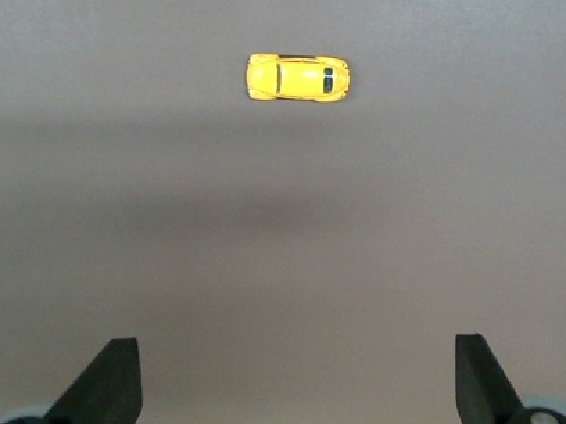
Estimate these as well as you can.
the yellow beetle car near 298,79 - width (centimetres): 4.3
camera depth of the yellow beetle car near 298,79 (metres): 0.532
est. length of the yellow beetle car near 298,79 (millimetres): 105
